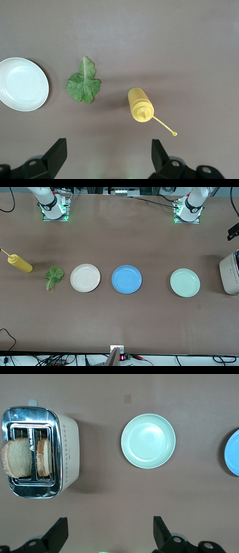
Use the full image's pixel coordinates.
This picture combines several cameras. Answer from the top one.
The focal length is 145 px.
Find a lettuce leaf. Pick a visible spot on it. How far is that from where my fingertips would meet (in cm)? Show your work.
Where the fingertips would meet: at (111, 142), depth ≈ 16.4 cm
Lettuce leaf: at (83, 84), depth ≈ 52.7 cm
Forward = object depth - fingertip depth = 52.7 - 16.4 = 36.3 cm
Right of the fingertips ≈ -12.4 cm
Down from the fingertips ≈ -8.2 cm
Total distance = √(forward² + right² + down²) = √(36.3² + (-12.4)² + (-8.2)²) = 39.2 cm
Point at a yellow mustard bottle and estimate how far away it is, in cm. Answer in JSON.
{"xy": [140, 104], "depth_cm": 39.3}
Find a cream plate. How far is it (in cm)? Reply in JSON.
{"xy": [22, 84], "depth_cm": 53.6}
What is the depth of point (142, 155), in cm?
62.7
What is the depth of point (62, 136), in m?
0.600
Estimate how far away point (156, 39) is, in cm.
50.7
